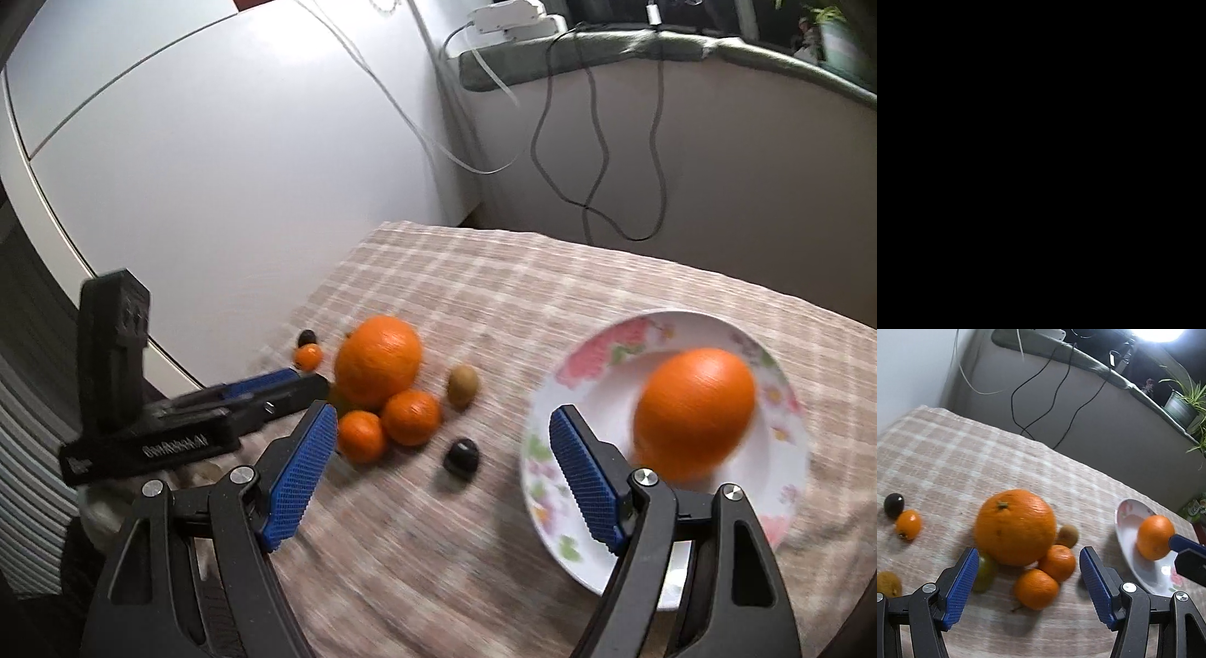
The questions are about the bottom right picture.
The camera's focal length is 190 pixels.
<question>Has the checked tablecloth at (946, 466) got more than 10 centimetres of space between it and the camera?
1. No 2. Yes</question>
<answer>2.</answer>
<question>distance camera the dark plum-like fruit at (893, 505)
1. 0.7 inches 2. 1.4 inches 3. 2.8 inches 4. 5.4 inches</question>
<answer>4.</answer>
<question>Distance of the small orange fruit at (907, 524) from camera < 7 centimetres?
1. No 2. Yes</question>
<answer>1.</answer>
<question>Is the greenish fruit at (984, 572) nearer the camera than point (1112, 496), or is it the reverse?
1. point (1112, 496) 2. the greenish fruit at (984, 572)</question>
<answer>2.</answer>
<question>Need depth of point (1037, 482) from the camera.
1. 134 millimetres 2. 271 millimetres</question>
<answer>2.</answer>
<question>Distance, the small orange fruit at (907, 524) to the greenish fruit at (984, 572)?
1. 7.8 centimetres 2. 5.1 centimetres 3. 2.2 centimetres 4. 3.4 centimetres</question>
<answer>1.</answer>
